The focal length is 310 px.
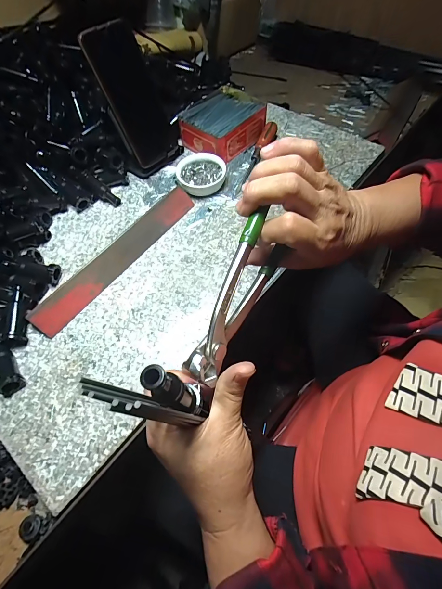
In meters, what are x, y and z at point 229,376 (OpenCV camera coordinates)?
(0.006, 0.055, 0.205)

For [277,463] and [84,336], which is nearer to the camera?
[84,336]

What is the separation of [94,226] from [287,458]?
462 mm

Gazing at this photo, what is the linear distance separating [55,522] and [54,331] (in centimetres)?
18.7

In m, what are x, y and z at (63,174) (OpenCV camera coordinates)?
(-0.246, -0.187, 0.478)

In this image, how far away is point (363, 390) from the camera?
32.4 cm

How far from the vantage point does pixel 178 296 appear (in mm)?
376

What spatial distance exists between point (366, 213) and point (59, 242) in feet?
1.290

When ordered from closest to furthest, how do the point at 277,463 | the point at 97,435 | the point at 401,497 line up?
1. the point at 401,497
2. the point at 97,435
3. the point at 277,463

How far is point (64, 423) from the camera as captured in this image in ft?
1.014

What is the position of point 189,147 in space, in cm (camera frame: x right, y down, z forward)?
(-5.3, -25.2, 52.4)

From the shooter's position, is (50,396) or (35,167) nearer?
(50,396)

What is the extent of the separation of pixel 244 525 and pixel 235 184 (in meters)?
0.421

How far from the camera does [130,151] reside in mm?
466

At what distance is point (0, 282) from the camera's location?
384 millimetres

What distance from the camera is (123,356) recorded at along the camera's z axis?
341 millimetres

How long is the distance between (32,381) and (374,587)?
0.342 meters

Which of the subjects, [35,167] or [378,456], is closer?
[378,456]

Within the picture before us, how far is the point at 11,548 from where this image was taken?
0.278m

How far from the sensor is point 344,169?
1.563 feet

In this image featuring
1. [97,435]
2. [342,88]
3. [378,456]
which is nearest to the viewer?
[378,456]

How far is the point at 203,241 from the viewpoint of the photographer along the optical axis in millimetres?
420

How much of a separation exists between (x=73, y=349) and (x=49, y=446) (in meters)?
0.100
